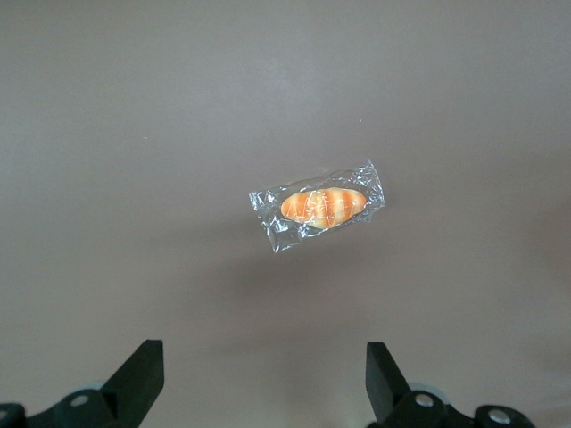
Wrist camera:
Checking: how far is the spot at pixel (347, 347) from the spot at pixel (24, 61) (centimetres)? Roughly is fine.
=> 68 centimetres
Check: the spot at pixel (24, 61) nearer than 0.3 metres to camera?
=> no
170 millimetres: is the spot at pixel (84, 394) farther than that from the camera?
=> no
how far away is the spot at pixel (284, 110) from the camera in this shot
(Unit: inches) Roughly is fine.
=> 21 inches
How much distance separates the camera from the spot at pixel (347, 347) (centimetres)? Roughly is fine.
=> 62 centimetres
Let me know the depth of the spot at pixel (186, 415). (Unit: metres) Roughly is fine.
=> 0.64 metres
